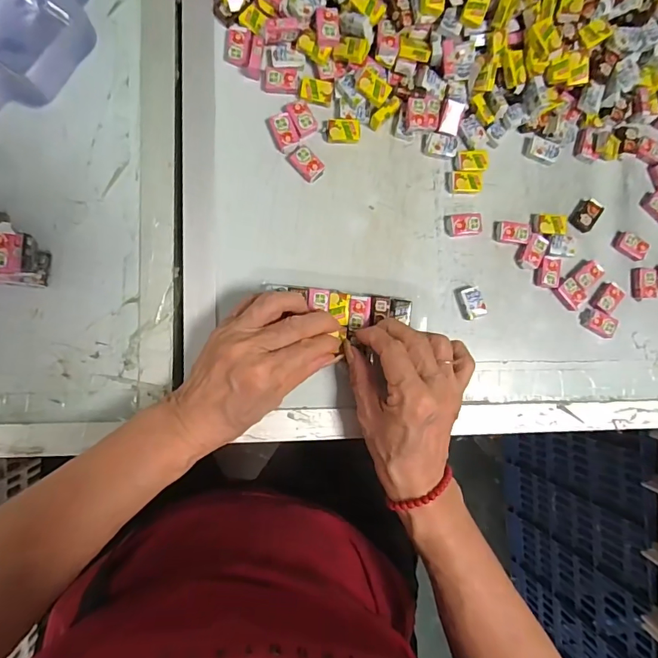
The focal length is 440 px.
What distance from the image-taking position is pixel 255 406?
287 mm

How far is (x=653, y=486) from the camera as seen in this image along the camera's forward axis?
0.65 metres

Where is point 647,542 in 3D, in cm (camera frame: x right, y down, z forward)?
(49.8, 33.4, 68.6)

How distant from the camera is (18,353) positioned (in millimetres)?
324

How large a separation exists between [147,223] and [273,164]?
10.8cm

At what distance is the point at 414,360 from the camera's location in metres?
0.30

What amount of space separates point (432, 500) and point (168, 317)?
0.763 feet

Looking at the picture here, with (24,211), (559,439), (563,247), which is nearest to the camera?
(24,211)

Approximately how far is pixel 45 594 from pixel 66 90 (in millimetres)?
346

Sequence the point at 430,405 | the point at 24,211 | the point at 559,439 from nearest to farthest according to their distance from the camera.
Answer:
the point at 430,405, the point at 24,211, the point at 559,439

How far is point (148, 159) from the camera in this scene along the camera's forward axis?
13.37 inches

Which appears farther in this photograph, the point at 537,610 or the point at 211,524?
the point at 537,610

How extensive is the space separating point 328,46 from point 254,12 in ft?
0.21

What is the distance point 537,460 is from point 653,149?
78.6cm

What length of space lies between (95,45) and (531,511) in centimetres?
113.4

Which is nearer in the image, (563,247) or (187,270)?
(187,270)

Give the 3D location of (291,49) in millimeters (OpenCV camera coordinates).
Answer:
(-29, -219, 344)

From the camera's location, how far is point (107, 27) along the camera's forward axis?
0.34 meters

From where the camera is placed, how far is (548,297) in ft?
1.23

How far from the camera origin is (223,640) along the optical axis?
22.5cm

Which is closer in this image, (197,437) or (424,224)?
(197,437)

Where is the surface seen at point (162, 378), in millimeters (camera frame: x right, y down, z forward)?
(-126, 38, 333)

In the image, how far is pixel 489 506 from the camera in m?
1.07
